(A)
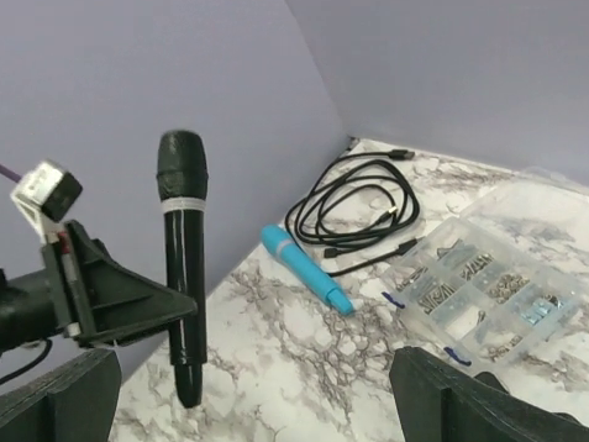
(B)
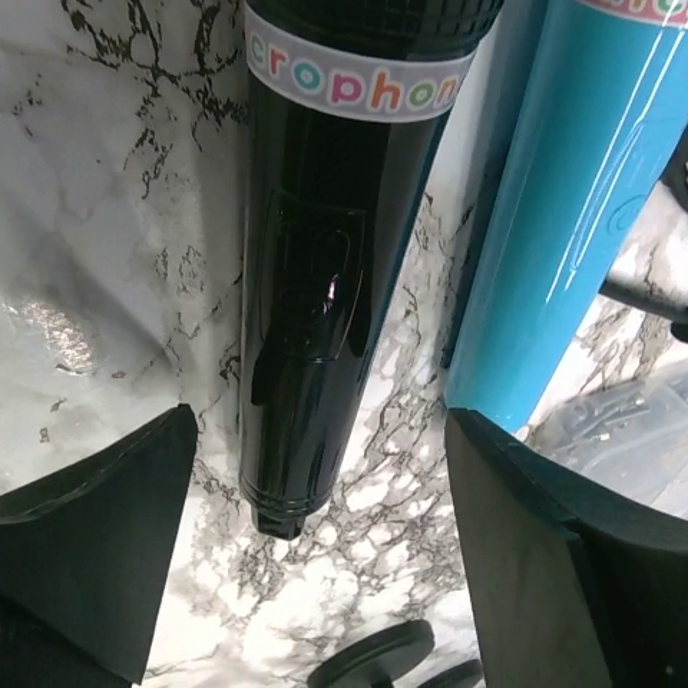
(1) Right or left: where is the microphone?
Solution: right
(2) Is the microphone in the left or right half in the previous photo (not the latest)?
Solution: left
